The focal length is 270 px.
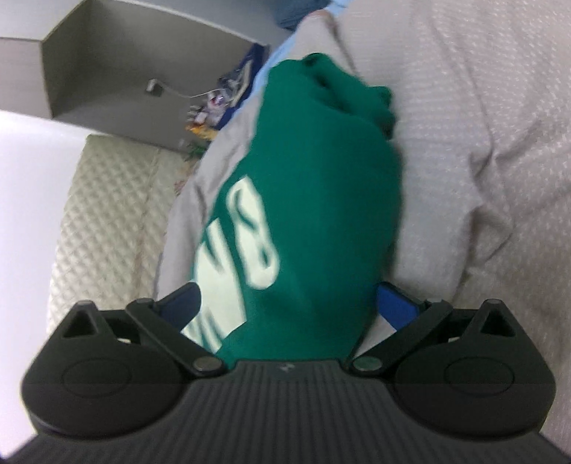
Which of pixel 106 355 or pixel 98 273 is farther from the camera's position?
pixel 98 273

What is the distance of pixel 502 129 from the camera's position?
10.3 centimetres

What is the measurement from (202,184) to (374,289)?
0.571 metres

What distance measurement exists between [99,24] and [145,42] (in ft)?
0.942

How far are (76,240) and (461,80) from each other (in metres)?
1.060

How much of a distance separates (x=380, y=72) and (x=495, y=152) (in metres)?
0.145

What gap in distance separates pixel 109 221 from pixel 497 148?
40.63 inches

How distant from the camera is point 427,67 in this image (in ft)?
0.447

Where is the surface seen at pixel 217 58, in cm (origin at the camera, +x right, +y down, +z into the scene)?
(-30.8, -77.2, 101.1)

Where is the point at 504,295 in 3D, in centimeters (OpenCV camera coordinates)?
(11.0, 3.4, 10.2)

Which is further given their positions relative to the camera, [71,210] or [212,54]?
[212,54]

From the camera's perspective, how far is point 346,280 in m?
0.133

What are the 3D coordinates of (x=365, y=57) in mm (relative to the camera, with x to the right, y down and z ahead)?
(80, -174, 223)

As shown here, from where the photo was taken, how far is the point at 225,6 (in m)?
0.897

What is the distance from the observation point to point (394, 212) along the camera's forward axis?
0.139 metres

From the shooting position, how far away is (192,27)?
33.35 inches

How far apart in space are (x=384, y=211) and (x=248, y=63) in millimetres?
1011

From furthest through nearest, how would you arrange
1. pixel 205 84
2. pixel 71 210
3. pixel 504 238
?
pixel 205 84
pixel 71 210
pixel 504 238

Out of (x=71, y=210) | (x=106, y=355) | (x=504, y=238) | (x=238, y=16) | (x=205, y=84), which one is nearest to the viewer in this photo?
(x=106, y=355)

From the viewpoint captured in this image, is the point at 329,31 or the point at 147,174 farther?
the point at 147,174

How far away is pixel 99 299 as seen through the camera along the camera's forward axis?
75.9 centimetres

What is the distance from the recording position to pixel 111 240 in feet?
2.693

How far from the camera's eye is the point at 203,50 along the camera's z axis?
0.968m
